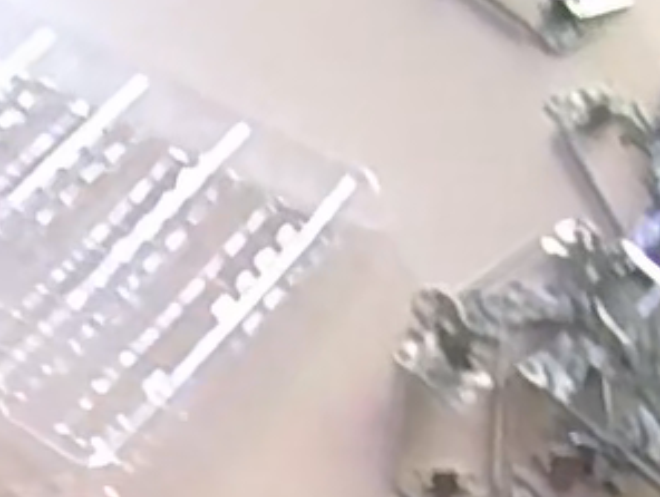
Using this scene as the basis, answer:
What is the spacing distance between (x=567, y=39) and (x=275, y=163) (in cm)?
15.2

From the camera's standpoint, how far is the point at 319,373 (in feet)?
1.667

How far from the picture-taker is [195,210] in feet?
1.835

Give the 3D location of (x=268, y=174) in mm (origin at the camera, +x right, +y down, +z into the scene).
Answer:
(-26, -31, 575)

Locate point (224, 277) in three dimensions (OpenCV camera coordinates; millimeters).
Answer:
(-42, 11, 540)

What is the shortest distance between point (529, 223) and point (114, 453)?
0.624ft

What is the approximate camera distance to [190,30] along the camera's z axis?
2.120 feet

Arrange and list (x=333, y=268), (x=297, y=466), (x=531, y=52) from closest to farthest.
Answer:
(x=297, y=466) < (x=333, y=268) < (x=531, y=52)

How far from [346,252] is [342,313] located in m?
0.030

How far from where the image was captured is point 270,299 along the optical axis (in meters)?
0.527

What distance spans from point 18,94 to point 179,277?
127 mm

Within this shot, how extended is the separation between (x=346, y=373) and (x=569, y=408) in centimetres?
8.2

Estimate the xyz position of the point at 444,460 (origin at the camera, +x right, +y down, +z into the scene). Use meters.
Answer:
(0.040, 0.074, 0.479)

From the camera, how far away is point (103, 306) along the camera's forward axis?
20.92 inches

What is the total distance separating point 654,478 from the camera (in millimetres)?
473

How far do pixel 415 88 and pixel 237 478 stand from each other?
21.6cm

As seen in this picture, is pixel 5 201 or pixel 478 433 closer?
pixel 478 433

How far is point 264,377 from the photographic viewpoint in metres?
0.507

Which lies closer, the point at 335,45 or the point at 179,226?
the point at 179,226

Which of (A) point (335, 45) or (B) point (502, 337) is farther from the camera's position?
(A) point (335, 45)

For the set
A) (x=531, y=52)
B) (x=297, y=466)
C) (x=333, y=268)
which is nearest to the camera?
(x=297, y=466)

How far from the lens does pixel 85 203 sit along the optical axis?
56.0 centimetres

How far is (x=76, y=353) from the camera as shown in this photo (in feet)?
1.696
